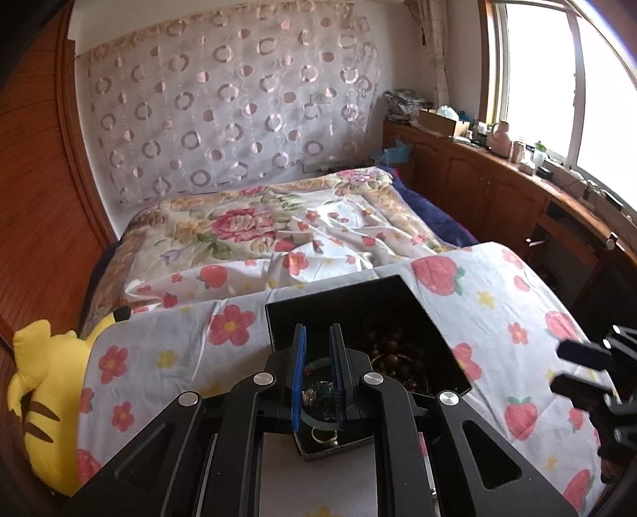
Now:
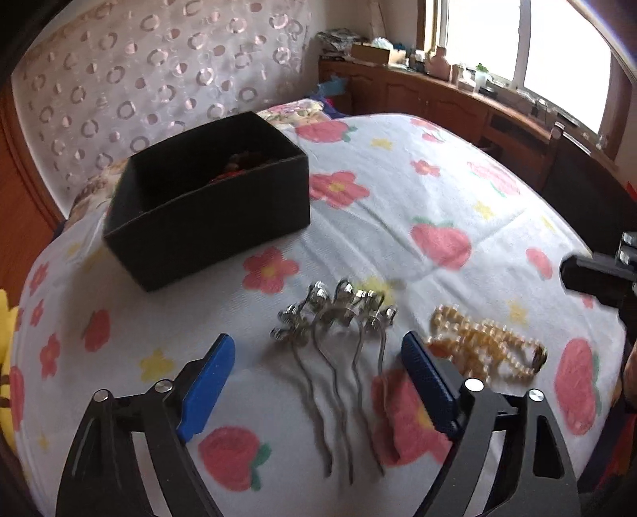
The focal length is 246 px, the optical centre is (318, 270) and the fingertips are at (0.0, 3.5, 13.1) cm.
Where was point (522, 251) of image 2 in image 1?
[566, 413]
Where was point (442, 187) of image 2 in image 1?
[528, 358]
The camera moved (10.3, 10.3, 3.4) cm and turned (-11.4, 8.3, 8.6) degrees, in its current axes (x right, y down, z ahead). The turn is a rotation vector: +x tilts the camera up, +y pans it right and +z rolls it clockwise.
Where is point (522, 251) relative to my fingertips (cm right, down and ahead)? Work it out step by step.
Match in image 1: (566, 413)
Lens distortion: too large to triangulate
Depth by eye: about 15.6 cm
Right of the camera: about 17.7 cm
Down from the camera: about -1.6 cm
From the fingertips = (right, down, depth) - fingertips = (17.7, -1.6, 15.6) - (0.0, 3.5, 13.1) = (17.7, -5.1, 2.5) cm
Is that point where the fingertips would close? no
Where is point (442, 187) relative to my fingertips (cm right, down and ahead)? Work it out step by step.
Match in image 1: (528, 358)
Lens distortion: too large to triangulate
Depth by eye: about 20.5 cm
Right of the camera: about 12.0 cm
Down from the camera: about -8.1 cm
From the fingertips = (right, down, depth) - fingertips = (12.0, -8.1, 20.5) - (0.0, 3.5, 13.1) = (12.0, -11.6, 7.4) cm
Is that point where the fingertips would close? no
